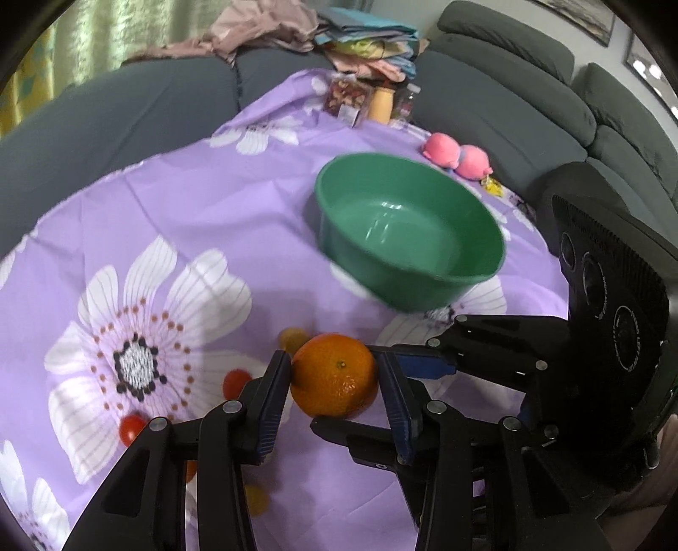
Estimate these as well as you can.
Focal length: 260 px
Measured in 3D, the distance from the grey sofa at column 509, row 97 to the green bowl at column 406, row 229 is 0.683 meters.
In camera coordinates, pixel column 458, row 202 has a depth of 0.292 meters.
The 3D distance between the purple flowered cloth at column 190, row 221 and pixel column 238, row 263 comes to 0.111 meters.
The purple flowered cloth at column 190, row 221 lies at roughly 0.261 meters from the camera.
